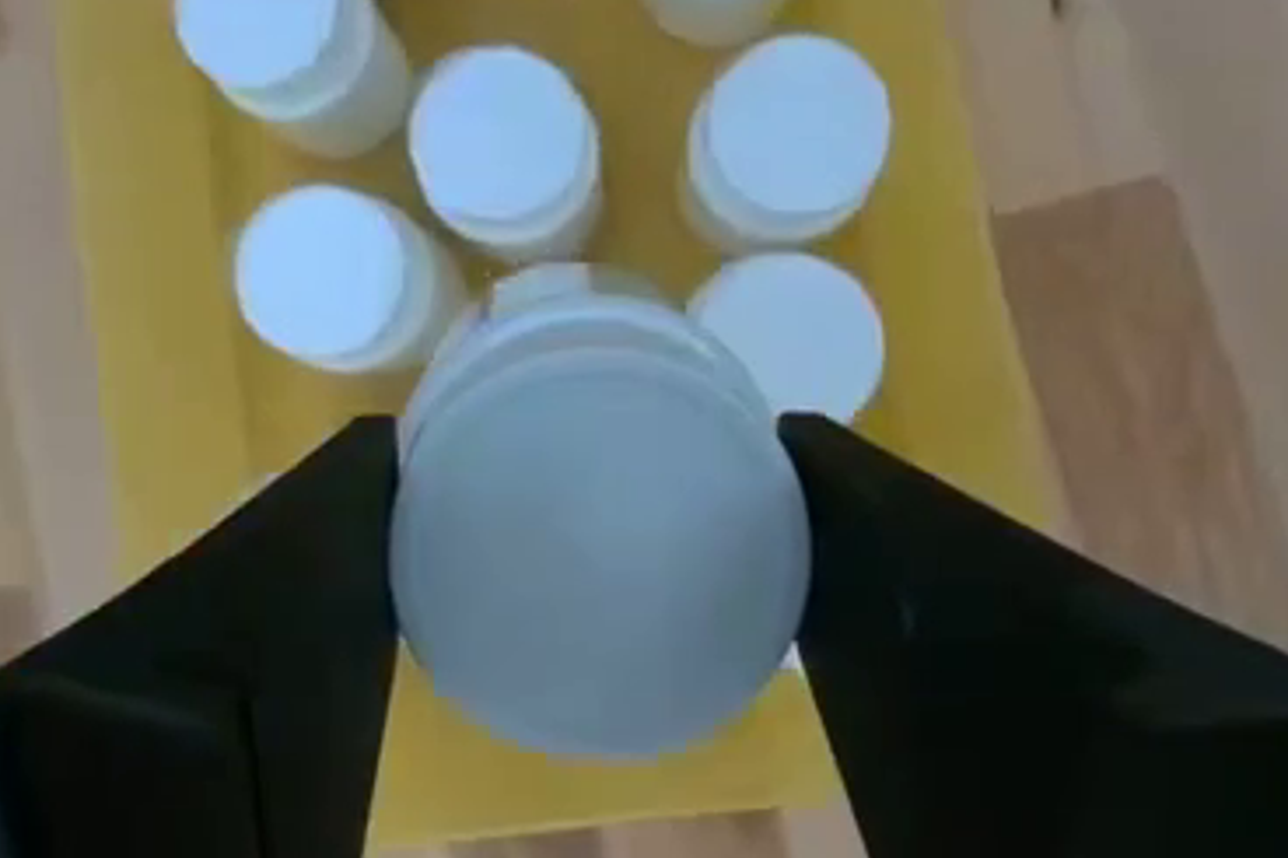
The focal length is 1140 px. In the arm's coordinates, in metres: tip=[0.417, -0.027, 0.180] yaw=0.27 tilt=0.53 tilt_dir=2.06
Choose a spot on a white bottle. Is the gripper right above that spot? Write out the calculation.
White bottle: at (596, 551)
Spot straight below the gripper: (603, 472)
Gap right in the image ~ -0.001 m
Gap up in the image ~ -0.006 m
Image right, in the arm's axes = (cos(yaw), sin(yaw)) = (cos(0.27), sin(0.27)) = (0.964, 0.267)
Image up, in the arm's axes = (-sin(yaw), cos(yaw)) = (-0.267, 0.964)
Move = gap right * image right + gap up * image up = -0.001 * (0.964, 0.267) + (-0.006) * (-0.267, 0.964) = (0.001, -0.006) m
Target = tip + move = (0.417, -0.027) + (0.001, -0.006) = (0.418, -0.033) m
Length of the move = sqrt(0.001**2 + (-0.006)**2) = 0.006 m
Lined up (within 0.02 m)? 0.006 < 0.02, so yes
